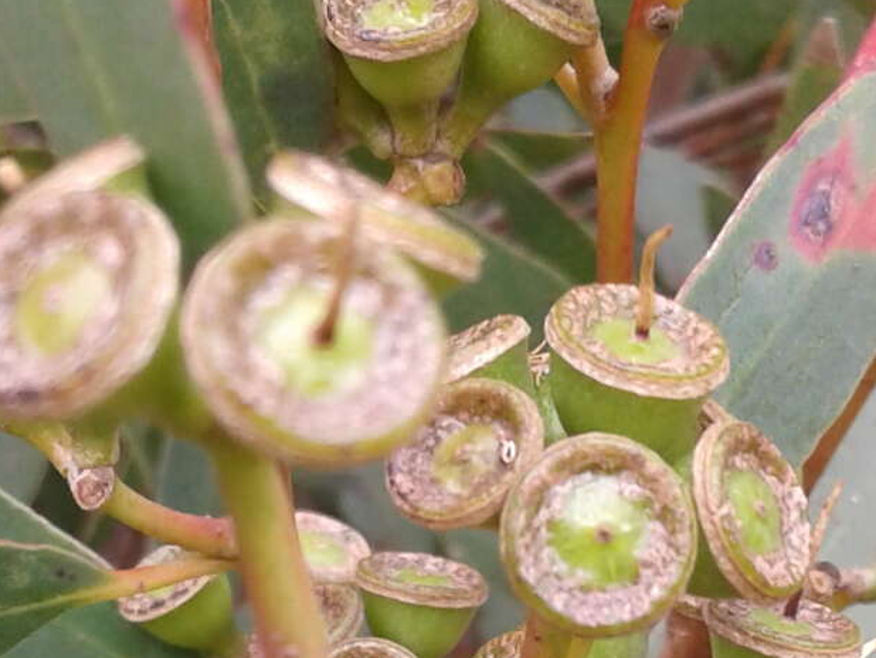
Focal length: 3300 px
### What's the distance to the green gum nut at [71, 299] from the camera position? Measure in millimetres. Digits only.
151

